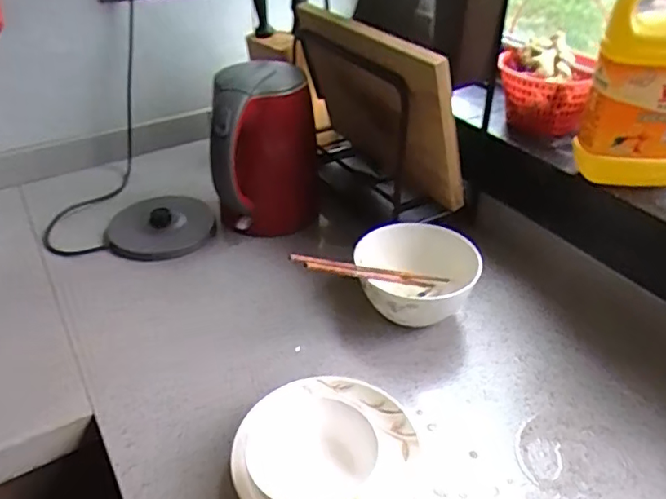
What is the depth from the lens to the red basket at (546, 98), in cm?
86.9
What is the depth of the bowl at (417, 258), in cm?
74.3
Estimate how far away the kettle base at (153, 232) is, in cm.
92.7
